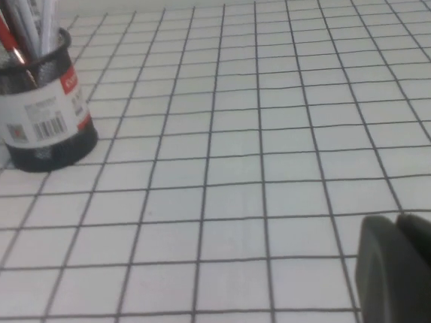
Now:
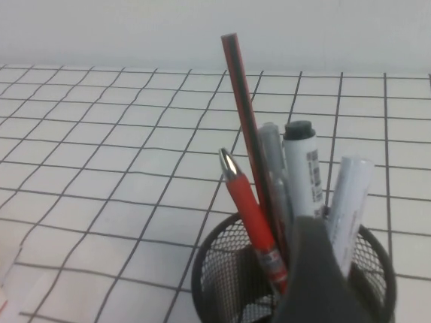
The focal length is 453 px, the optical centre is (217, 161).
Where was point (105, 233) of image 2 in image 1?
out of view
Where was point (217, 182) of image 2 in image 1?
hidden
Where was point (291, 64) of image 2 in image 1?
[101, 5]
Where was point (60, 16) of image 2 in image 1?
out of view
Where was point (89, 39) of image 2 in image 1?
out of view
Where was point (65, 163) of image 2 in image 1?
out of view
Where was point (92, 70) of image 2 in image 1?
out of view
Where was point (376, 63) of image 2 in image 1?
out of view
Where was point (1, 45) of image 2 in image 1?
out of view
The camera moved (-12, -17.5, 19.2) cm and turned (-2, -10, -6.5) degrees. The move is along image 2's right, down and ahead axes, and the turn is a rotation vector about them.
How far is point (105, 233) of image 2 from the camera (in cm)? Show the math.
Match in image 1: out of view, so can't triangulate
Depth by eye ≈ 39.1 cm
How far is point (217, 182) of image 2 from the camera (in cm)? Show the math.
Match in image 1: hidden, so can't triangulate
Depth by eye ≈ 42.7 cm
